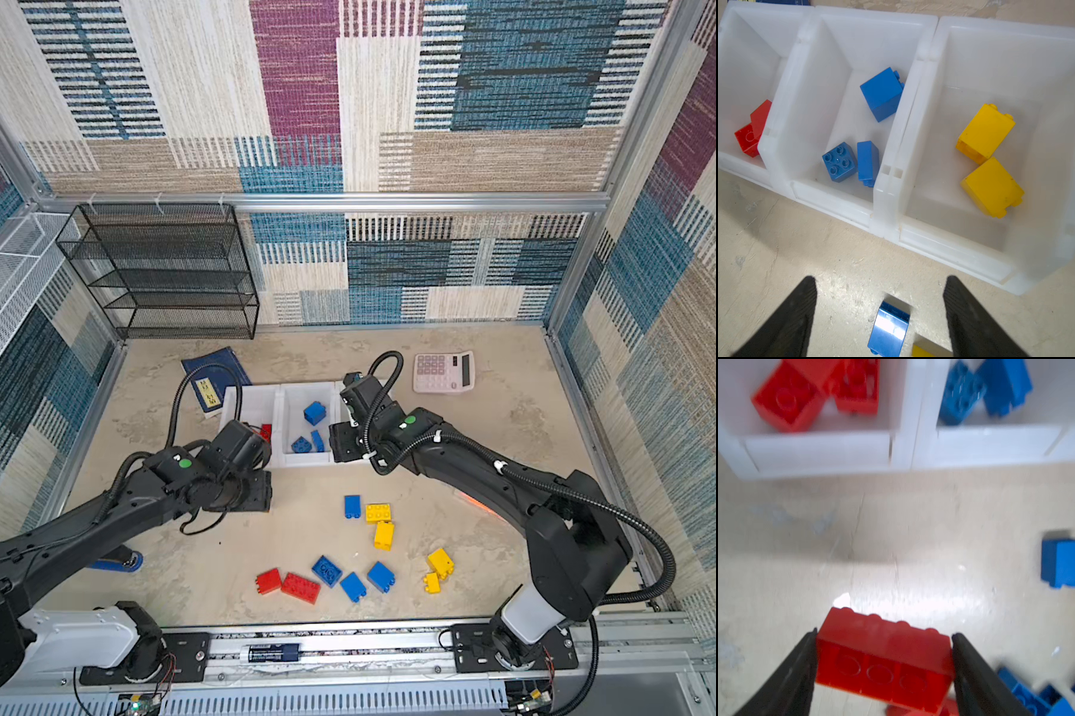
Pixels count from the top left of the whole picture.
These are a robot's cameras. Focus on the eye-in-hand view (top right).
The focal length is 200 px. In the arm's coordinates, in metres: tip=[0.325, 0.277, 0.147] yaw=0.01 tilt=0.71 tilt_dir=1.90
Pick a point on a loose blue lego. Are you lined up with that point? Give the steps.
Loose blue lego: at (888, 327)
Spot straight below the gripper: (909, 249)
Offset right in the image ≈ -0.022 m
Offset up in the image ≈ -0.069 m
Image right, in the arm's axes = (cos(yaw), sin(yaw)) = (cos(0.01), sin(0.01)) = (1.000, 0.010)
Image up, in the arm's axes = (-sin(yaw), cos(yaw)) = (-0.010, 1.000)
Move = offset right × image right + offset up × image up = -0.022 × (1.000, 0.010) + (-0.069) × (-0.010, 1.000) = (-0.021, -0.069) m
New position = tip + move = (0.325, 0.277) + (-0.021, -0.069) = (0.304, 0.208) m
Length of the move = √((-0.021)² + (-0.069)²) = 0.072 m
Lined up (within 0.02 m)? 0.072 ≥ 0.02, so no
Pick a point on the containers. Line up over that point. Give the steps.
Containers: at (932, 37)
Spot straight below the gripper: (909, 249)
Offset right in the image ≈ 0.033 m
Offset up in the image ≈ 0.164 m
Image right, in the arm's axes = (cos(yaw), sin(yaw)) = (cos(0.01), sin(0.01)) = (1.000, 0.010)
Image up, in the arm's axes = (-sin(yaw), cos(yaw)) = (-0.010, 1.000)
Move = offset right × image right + offset up × image up = 0.033 × (1.000, 0.010) + 0.164 × (-0.010, 1.000) = (0.031, 0.164) m
New position = tip + move = (0.325, 0.277) + (0.031, 0.164) = (0.356, 0.441) m
Length of the move = √(0.031² + 0.164²) = 0.167 m
Lined up already (within 0.02 m)? 0.167 ≥ 0.02, so no
